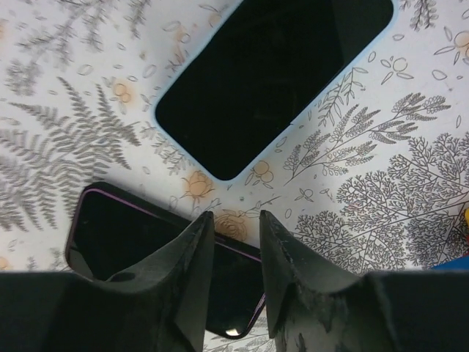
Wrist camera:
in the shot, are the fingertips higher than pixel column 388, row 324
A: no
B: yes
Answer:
B: yes
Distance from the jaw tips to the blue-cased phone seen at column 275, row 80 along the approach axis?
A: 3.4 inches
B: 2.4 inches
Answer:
A: 3.4 inches
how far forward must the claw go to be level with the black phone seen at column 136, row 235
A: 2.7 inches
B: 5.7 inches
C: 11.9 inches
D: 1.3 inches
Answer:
D: 1.3 inches
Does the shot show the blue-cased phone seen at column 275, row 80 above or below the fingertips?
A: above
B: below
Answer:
A: above
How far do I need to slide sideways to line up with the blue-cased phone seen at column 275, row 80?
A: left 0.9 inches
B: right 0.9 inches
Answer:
B: right 0.9 inches
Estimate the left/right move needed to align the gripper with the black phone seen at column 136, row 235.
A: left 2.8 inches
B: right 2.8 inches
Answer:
A: left 2.8 inches
